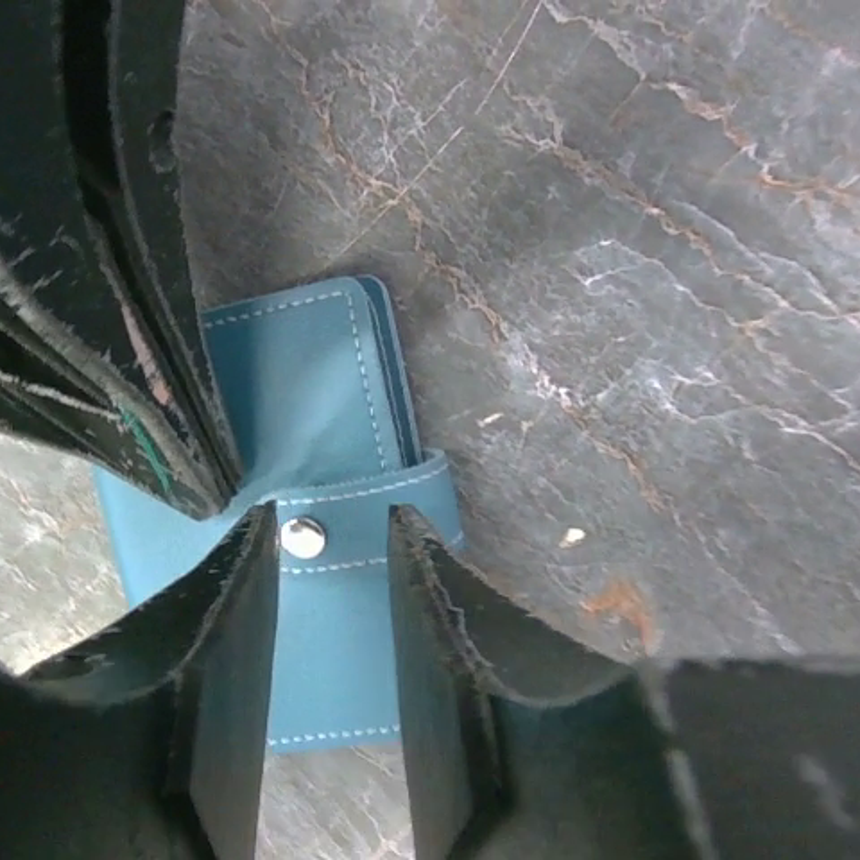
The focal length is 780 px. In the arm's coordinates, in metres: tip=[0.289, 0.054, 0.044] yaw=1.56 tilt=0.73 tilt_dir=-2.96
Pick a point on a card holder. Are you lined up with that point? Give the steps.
Card holder: at (303, 344)
Where the gripper would land if it went straight down: (346, 495)
Gap right in the picture ~ -0.009 m
Gap up in the picture ~ 0.032 m
Picture right, in the arm's axes = (cos(yaw), sin(yaw)) = (cos(1.56), sin(1.56)) = (0.011, 1.000)
Picture up, in the arm's axes = (-sin(yaw), cos(yaw)) = (-1.000, 0.011)
Move = gap right * picture right + gap up * picture up = -0.009 * (0.011, 1.000) + 0.032 * (-1.000, 0.011) = (-0.032, -0.009) m
Target = tip + move = (0.289, 0.054) + (-0.032, -0.009) = (0.257, 0.045) m
Length of the move = sqrt((-0.032)**2 + (-0.009)**2) = 0.033 m
Lined up (within 0.02 m)? 0.033 >= 0.02, so no
